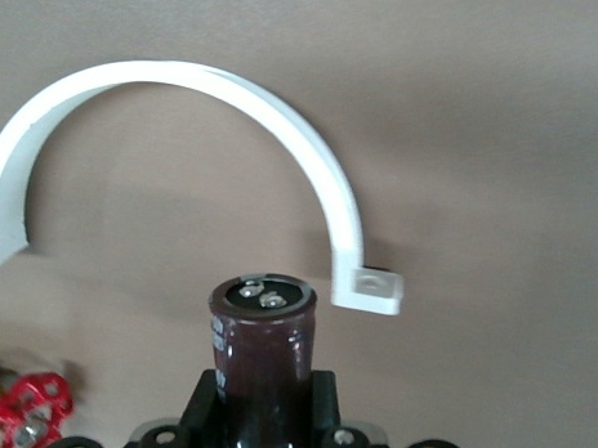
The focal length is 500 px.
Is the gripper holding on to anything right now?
The black gripper appears to be holding a dark brown cylindrical capacitor.
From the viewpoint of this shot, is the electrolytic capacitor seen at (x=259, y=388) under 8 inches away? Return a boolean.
true
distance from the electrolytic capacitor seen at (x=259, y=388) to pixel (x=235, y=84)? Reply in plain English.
The 3D distance between the electrolytic capacitor seen at (x=259, y=388) and pixel (x=235, y=84) comes to 4.2 inches.
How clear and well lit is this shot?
Slightly soft and grainy, with dim, uneven light
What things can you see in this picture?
White curved strip, dark capacitor, red knobby part, black gripper
